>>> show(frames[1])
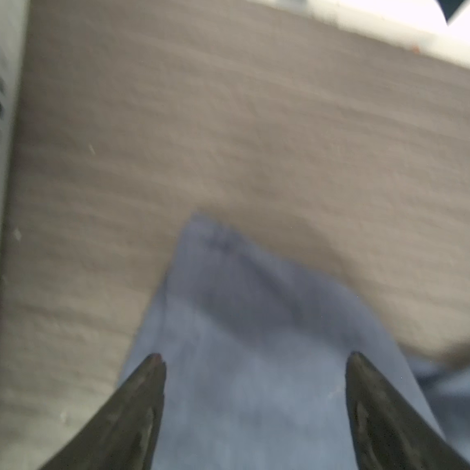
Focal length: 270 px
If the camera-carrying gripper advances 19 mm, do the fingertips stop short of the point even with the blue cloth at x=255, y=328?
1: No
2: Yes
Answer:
2
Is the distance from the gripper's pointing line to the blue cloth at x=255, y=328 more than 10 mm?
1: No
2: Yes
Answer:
2
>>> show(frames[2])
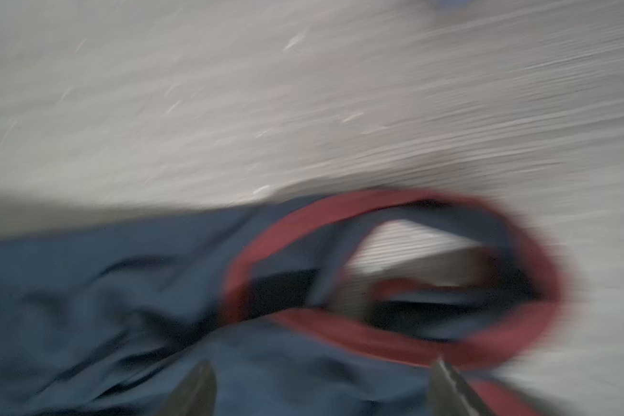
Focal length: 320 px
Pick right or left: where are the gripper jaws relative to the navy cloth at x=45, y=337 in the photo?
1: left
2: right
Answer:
2
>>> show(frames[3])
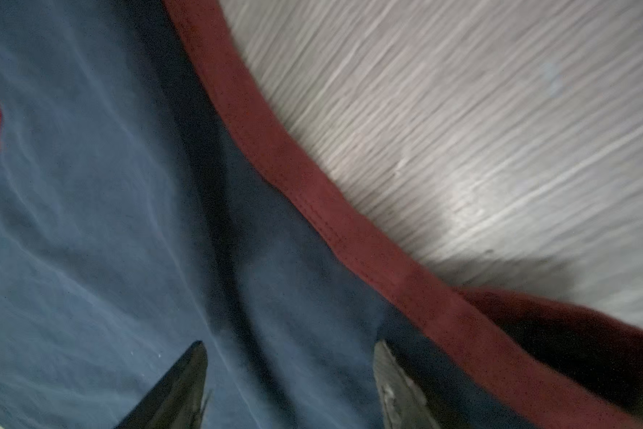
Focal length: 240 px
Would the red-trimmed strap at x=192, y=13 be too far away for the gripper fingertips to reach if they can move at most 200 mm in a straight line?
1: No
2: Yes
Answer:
1
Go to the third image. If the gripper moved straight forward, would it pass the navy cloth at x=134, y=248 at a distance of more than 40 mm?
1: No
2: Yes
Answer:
2
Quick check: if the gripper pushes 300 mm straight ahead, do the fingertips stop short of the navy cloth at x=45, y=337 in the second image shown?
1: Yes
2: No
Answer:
2
